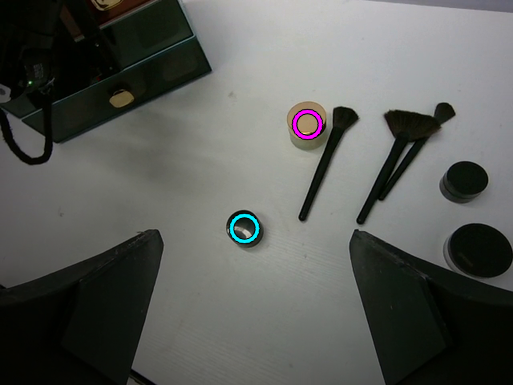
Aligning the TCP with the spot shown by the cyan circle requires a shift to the left.
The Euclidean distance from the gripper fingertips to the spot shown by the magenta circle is 32.0 centimeters.
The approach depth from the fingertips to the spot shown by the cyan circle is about 15.4 centimeters.
